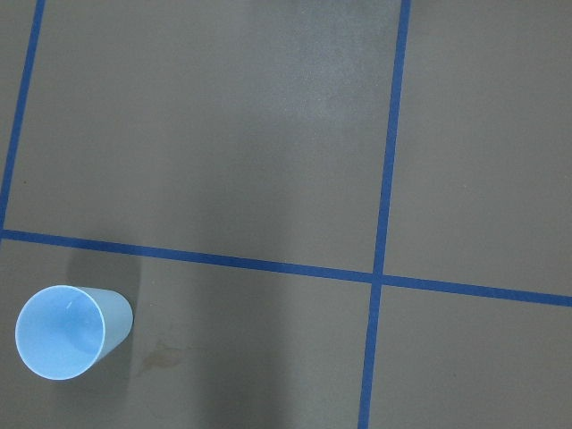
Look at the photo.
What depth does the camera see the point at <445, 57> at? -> From the viewpoint of this photo, the point at <445, 57> is 43.1 cm away.
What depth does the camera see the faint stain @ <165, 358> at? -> From the viewpoint of this photo, the faint stain @ <165, 358> is 41.7 cm away.
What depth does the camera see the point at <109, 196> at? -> From the viewpoint of this photo, the point at <109, 196> is 43.4 cm away.
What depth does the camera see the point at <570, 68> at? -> From the viewpoint of this photo, the point at <570, 68> is 42.5 cm away.
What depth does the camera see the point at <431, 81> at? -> From the viewpoint of this photo, the point at <431, 81> is 43.0 cm away.
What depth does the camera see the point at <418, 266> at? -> From the viewpoint of this photo, the point at <418, 266> is 41.4 cm away.
